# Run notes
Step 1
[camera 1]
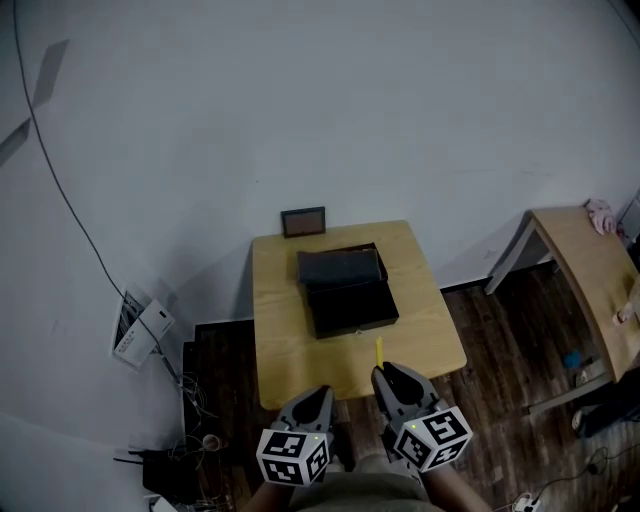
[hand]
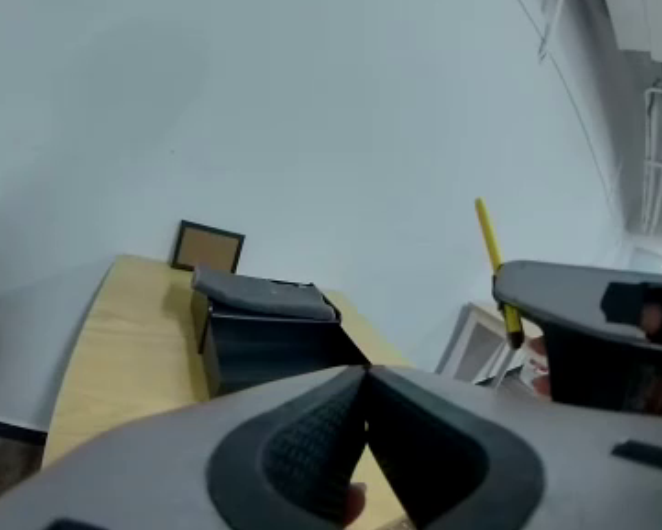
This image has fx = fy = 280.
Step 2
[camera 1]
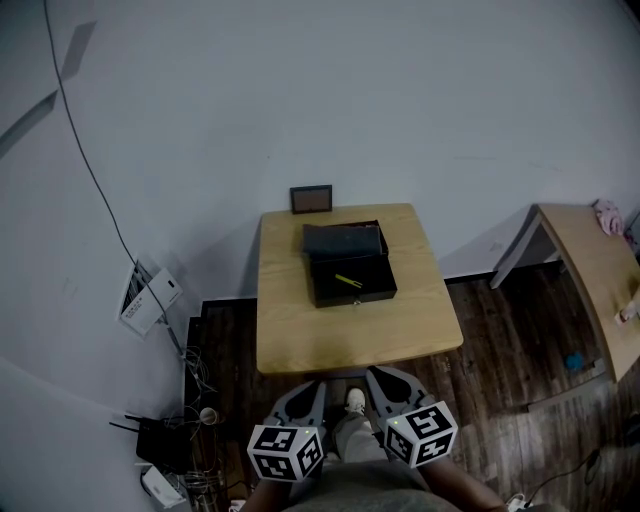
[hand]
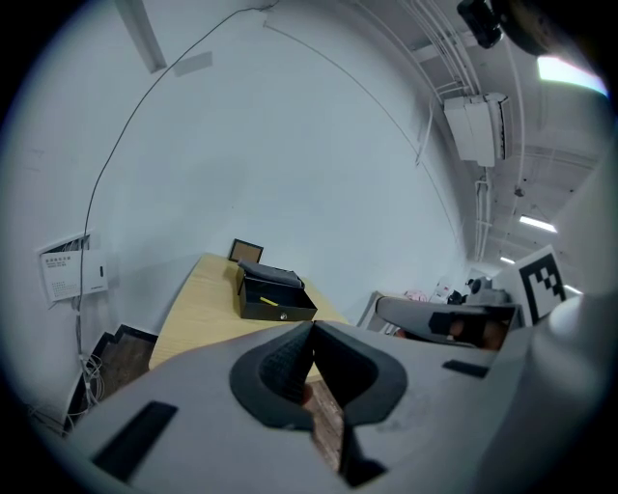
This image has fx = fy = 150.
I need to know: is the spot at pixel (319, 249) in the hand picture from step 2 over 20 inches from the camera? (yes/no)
Yes
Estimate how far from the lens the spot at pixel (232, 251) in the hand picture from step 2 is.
26.1 inches
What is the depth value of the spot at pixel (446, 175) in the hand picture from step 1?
35.1 inches
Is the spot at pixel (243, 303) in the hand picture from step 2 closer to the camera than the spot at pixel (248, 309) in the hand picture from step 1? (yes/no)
Yes
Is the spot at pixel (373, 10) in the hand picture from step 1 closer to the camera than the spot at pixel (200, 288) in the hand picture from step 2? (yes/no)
No
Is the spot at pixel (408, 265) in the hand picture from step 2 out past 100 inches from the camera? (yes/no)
No
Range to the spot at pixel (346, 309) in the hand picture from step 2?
45.7 inches
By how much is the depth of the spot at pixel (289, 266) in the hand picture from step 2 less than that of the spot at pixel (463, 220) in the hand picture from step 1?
7.7 inches
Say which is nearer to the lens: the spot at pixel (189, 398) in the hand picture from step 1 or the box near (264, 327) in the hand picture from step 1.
The spot at pixel (189, 398) in the hand picture from step 1
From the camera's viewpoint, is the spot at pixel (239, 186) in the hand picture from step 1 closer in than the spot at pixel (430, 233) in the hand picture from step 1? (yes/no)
Yes
